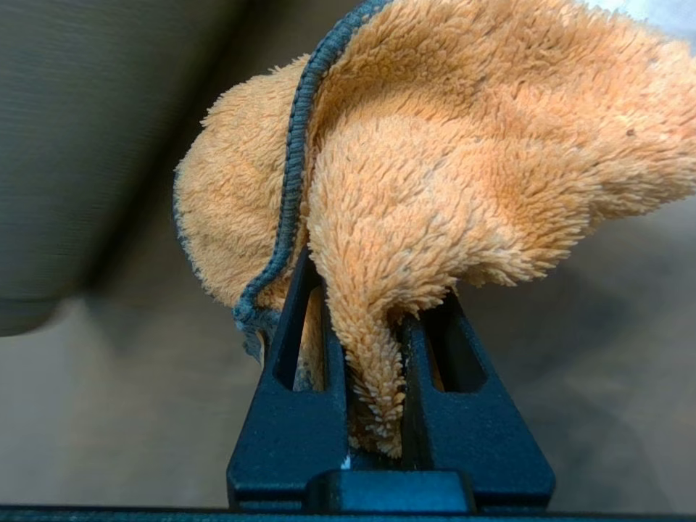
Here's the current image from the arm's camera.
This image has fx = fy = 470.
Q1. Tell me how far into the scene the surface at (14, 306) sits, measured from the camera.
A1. Roughly 230 mm.

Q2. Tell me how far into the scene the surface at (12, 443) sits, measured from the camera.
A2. Roughly 380 mm.

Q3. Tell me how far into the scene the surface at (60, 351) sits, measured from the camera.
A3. Roughly 329 mm.

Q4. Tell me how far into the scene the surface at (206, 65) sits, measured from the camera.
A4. Roughly 198 mm.

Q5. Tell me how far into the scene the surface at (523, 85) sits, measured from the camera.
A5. Roughly 89 mm.

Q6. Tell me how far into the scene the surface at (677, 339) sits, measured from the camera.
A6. Roughly 141 mm.

